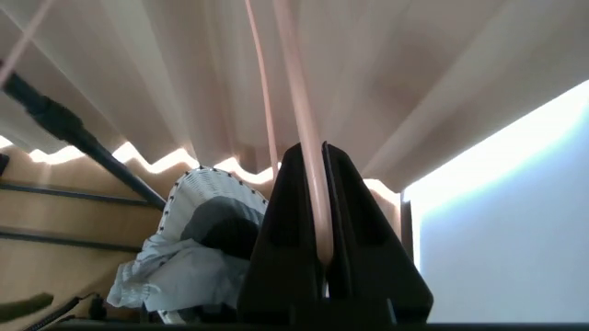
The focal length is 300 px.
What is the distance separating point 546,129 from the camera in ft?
1.835

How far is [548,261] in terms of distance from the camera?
0.540 m

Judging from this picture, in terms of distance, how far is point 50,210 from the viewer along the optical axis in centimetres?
99.2

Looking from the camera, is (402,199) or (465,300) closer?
(465,300)

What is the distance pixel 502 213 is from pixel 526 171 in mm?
110

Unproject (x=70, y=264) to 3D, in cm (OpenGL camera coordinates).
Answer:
(-72.1, -32.2, -95.1)

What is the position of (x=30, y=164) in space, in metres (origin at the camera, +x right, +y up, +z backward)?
(-0.920, 0.005, -1.028)

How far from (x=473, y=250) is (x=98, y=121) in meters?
1.096

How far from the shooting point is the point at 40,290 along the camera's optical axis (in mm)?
922

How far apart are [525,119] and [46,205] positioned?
1398mm

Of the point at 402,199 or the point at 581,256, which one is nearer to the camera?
the point at 581,256

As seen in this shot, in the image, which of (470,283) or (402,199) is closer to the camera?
(470,283)

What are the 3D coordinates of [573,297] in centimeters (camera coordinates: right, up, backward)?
(47.5, -22.3, -49.2)

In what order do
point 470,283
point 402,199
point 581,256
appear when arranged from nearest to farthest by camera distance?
point 581,256
point 470,283
point 402,199

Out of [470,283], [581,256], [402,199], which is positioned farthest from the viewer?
[402,199]

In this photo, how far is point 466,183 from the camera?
0.768 metres

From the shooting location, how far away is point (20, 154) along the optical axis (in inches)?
40.64

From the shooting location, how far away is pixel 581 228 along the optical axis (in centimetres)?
48.9

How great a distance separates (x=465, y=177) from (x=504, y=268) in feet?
0.780

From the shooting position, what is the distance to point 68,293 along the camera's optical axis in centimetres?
92.6

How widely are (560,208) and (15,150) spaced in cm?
155.5

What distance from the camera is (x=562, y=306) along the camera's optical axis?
507 mm

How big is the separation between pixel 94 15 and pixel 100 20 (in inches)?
0.51
